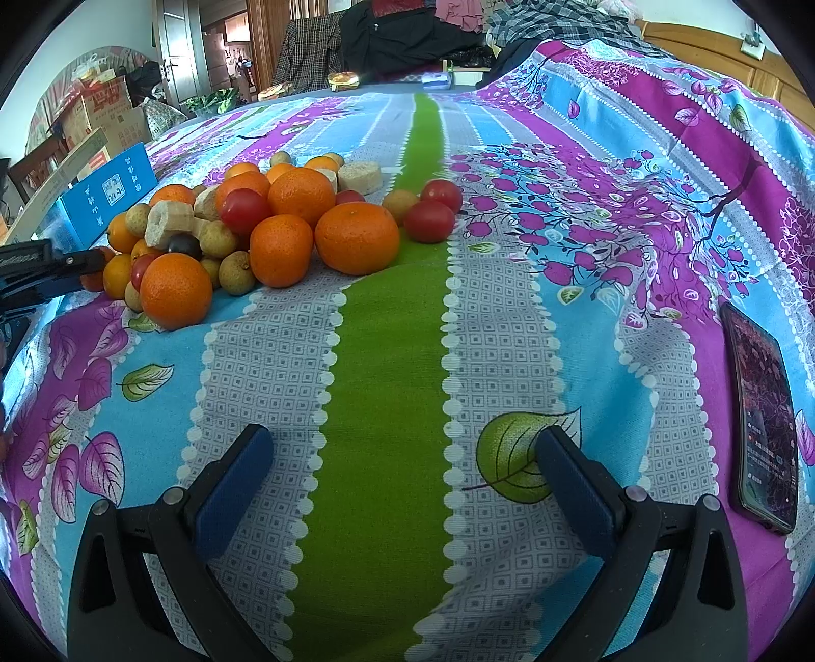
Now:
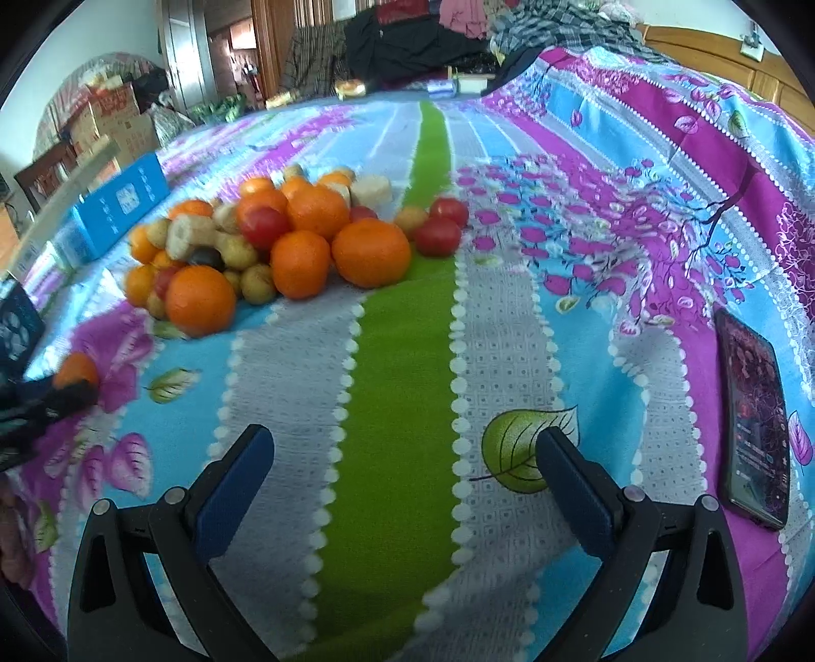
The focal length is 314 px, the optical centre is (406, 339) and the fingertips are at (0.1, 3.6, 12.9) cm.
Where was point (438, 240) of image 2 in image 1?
[430, 224]
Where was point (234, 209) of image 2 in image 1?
[214, 193]
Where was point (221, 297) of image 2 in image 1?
[197, 285]
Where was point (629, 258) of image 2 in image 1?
[634, 247]
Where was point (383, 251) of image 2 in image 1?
[371, 235]
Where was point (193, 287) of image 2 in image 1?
[168, 275]
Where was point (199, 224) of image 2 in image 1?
[179, 210]
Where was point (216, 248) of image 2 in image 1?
[194, 235]
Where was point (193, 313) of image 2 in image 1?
[168, 304]
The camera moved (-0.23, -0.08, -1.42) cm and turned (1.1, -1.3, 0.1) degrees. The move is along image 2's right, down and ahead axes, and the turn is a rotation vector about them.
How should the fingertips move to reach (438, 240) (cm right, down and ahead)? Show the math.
Match in image 1: (430, 224)
Lens distortion: small
Without the rotation = (430, 224) rotated by (-1.1, 1.3, -0.1) degrees = (437, 231)
Disparity in y = 231 - 240 = -9 px, too small to triangulate
Estimated depth ≈ 18.8 cm
Right of the camera ≈ 2.0 cm
Down from the camera ≈ -6.2 cm
Offset = (right, down, depth) - fingertips = (2.0, -6.2, 18.8) - (0.1, 3.6, 12.9) = (1.9, -9.8, 5.9) cm
Would the fingertips close on that exact spot? no
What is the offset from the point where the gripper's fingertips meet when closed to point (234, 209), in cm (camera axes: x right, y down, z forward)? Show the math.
Match in image 1: (214, 193)
Lens distortion: too large to triangulate
Estimated depth ≈ 18.6 cm
Right of the camera ≈ -12.3 cm
Down from the camera ≈ -9.3 cm
Offset = (right, down, depth) - fingertips = (-12.3, -9.3, 18.6) - (0.1, 3.6, 12.9) = (-12.4, -12.9, 5.7) cm
Would the fingertips close on that exact spot? no
